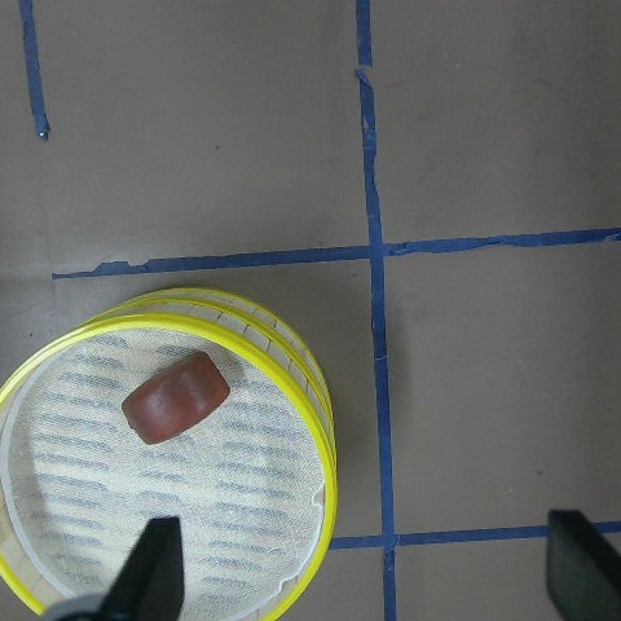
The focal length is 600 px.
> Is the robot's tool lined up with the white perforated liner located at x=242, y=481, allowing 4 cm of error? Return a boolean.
false
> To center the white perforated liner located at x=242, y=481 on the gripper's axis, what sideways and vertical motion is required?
6.1 cm left, 8.2 cm down
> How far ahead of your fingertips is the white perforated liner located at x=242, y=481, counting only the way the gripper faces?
23.1 cm
